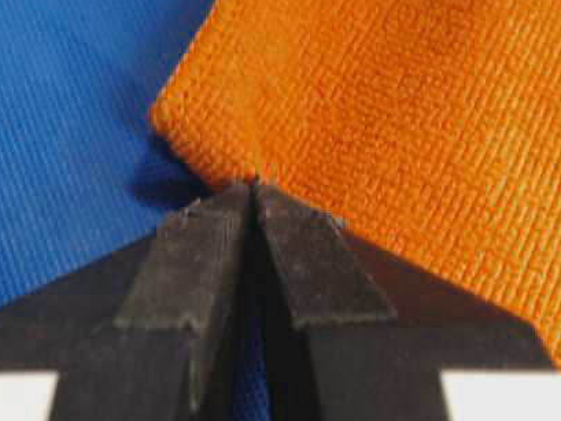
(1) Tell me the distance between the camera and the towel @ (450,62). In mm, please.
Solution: 161 mm
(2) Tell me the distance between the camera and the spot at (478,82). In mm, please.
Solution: 159 mm
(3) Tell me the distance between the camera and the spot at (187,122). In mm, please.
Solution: 146 mm
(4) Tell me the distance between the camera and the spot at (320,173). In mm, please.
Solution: 153 mm
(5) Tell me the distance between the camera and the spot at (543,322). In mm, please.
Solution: 106 mm
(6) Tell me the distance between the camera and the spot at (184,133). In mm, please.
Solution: 146 mm
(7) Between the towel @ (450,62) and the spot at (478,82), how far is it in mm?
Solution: 6 mm
